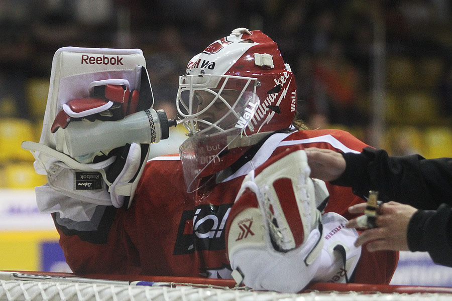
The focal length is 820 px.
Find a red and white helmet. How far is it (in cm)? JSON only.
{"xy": [233, 96], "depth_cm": 183.4}
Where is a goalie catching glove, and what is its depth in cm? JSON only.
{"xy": [286, 230], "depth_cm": 145.7}
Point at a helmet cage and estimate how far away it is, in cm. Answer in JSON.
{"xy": [214, 132], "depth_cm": 181.4}
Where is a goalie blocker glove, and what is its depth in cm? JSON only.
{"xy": [96, 128], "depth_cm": 174.7}
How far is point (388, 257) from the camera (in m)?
1.727
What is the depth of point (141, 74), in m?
1.839
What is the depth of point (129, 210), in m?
1.923
